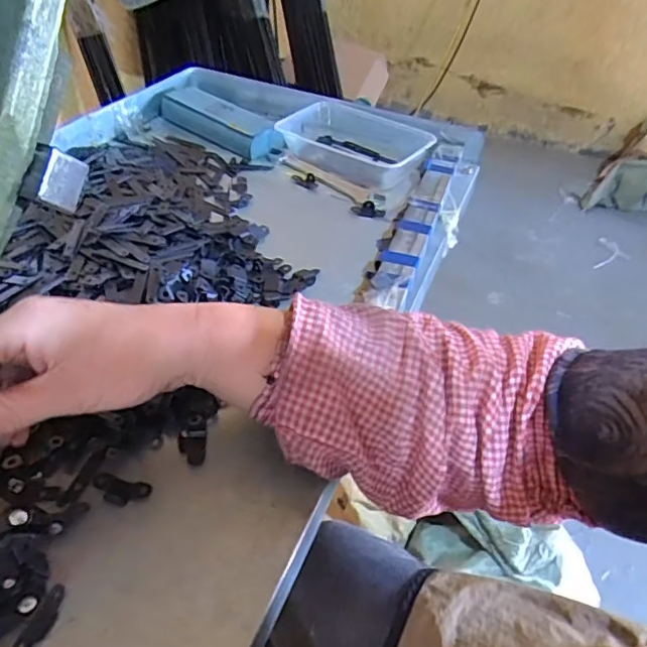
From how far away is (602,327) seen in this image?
1.86 meters

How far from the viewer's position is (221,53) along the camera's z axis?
1561 mm

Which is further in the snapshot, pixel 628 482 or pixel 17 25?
pixel 628 482

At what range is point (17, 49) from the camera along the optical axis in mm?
187

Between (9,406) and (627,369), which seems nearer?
(9,406)

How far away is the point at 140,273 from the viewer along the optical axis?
44.0 centimetres

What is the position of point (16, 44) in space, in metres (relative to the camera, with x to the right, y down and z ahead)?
(-0.100, -0.091, 0.186)

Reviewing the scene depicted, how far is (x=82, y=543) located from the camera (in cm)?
30.3

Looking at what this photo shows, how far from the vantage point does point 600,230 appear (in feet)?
7.16

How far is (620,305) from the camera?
1893 mm

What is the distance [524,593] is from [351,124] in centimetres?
53.6

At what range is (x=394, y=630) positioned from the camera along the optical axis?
18.33 inches

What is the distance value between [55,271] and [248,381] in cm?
22.6

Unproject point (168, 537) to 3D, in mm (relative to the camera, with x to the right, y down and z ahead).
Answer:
(-85, 117, 312)

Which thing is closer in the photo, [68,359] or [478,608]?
[68,359]

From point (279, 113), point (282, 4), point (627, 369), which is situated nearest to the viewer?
point (627, 369)

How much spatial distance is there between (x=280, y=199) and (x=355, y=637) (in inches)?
16.16

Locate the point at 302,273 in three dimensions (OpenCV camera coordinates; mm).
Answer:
(-18, -42, 485)

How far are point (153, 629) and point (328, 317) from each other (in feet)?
0.59

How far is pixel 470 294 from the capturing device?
1827 millimetres

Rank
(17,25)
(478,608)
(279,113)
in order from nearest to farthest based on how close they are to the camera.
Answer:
(17,25) → (478,608) → (279,113)

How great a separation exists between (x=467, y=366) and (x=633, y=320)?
1.79 metres

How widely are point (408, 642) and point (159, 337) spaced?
1.093 ft
